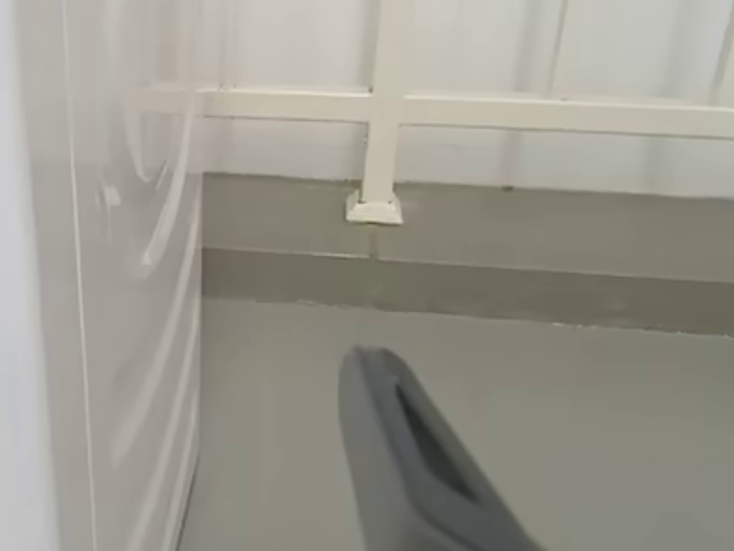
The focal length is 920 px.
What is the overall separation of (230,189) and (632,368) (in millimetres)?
526

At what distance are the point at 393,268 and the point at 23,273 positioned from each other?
821 mm

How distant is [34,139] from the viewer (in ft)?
1.00

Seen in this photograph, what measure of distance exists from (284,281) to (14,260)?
2.630 feet

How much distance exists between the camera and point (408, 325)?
111.4 cm

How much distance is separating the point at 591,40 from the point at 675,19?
0.10m

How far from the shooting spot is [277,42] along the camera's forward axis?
1166 millimetres

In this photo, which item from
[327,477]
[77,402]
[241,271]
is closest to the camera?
[77,402]

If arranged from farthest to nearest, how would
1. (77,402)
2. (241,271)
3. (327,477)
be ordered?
(241,271), (327,477), (77,402)

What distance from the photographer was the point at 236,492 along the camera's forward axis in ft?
2.72

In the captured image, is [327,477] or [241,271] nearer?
[327,477]

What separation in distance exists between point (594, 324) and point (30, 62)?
0.95 m

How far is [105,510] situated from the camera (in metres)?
0.46

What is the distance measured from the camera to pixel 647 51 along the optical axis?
1227 millimetres

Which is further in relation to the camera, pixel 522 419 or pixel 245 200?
pixel 245 200

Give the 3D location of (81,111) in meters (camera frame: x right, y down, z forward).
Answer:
(-0.115, -0.067, 0.357)

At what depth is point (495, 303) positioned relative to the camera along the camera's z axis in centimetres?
115.0

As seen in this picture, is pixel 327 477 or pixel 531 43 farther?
pixel 531 43

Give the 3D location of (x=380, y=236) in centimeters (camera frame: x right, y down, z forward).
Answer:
(1.1, -4.8, 117.3)

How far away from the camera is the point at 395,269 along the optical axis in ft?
3.69

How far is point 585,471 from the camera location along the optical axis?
927 millimetres

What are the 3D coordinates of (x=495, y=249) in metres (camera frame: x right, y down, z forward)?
(0.146, -0.032, 1.175)

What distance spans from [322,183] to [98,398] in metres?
0.87
